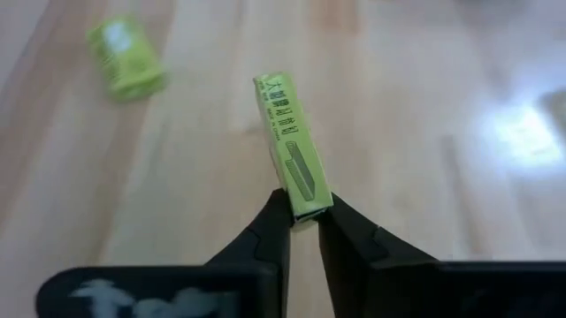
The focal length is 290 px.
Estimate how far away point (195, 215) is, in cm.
13.8
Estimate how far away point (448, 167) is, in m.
0.171
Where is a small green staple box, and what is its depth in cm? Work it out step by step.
Position in the image: (120, 47)
Edge pixels: (101, 69), (151, 47)
Span in pixels = sqrt((151 - 101)^2 + (69 - 47)^2) = 55 px
Real span: about 2.9 cm
Depth = focal length * real span / span in pixels = 290 * 2.9 / 55 = 15.3 cm
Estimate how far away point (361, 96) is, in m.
0.186
